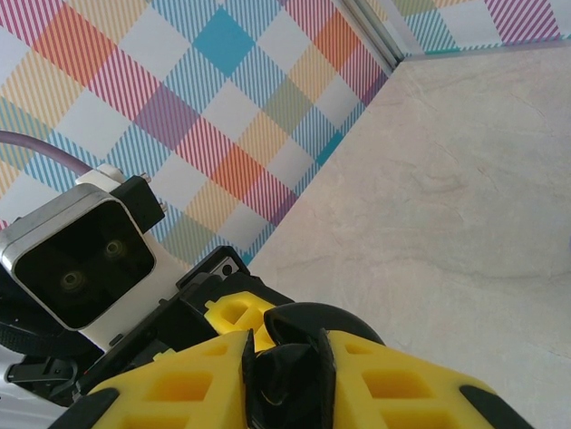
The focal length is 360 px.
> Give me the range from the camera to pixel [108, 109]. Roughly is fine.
60 cm
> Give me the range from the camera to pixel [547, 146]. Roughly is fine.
43 cm
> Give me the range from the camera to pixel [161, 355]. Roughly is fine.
13 cm
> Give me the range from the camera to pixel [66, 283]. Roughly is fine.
13 cm
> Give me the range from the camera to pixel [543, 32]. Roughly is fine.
53 cm
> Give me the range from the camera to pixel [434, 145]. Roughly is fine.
56 cm
